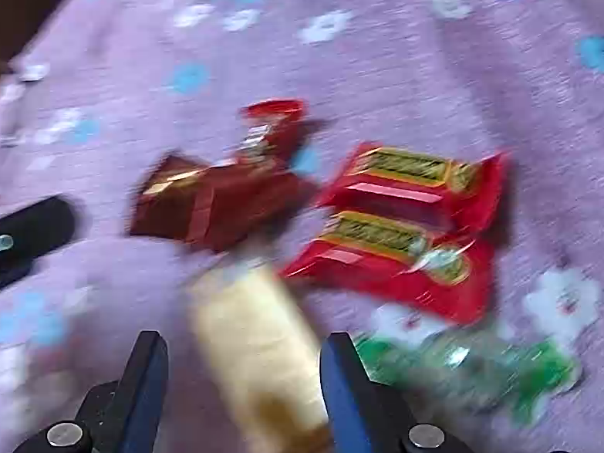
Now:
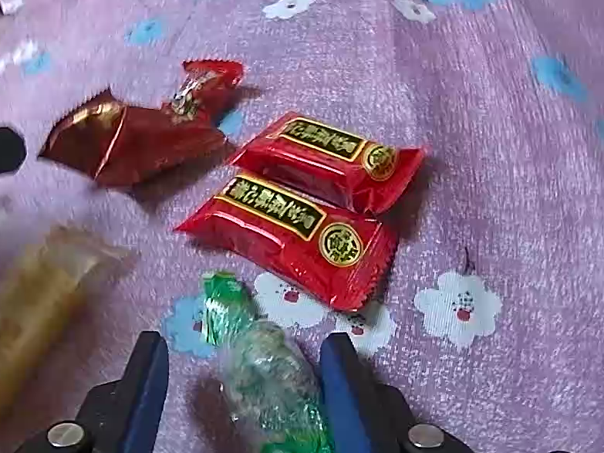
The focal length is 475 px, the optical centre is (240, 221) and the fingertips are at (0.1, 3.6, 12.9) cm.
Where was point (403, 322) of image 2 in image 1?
[519, 326]
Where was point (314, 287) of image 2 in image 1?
[432, 310]
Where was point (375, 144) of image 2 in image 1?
[460, 162]
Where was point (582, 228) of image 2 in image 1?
out of view
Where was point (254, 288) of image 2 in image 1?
[376, 321]
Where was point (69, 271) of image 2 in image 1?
[184, 337]
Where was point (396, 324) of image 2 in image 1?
[513, 329]
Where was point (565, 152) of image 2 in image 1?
out of view
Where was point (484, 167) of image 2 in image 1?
[556, 159]
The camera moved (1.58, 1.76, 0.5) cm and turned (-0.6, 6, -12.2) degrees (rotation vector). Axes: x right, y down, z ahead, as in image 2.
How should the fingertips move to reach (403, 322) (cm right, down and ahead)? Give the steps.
Match in image 1: (519, 326)
Lens distortion: too large to triangulate
Depth ≈ 12.6 cm
Right of the camera ≈ 4.6 cm
Down from the camera ≈ 2.9 cm
From the fingertips = (right, down, depth) - fingertips = (4.6, 2.9, 12.6) - (0.1, 3.6, 12.9) = (4.5, -0.7, -0.3) cm
Is that point where the fingertips would close? maybe
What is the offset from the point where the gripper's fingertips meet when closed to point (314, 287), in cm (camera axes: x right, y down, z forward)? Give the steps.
Match in image 1: (432, 310)
Lens distortion: too large to triangulate
Depth ≈ 13.4 cm
Right of the camera = (x - centre x) · depth / focal length = (314 - 240) · 13.4 / 475 = 2.1 cm
Down from the camera = (y - centre y) · depth / focal length = (287 - 221) · 13.4 / 475 = 1.9 cm
From the fingertips = (right, down, depth) - fingertips = (2.1, 1.9, 13.4) - (0.1, 3.6, 12.9) = (2.0, -1.7, 0.5) cm
Is that point where the fingertips would close? maybe
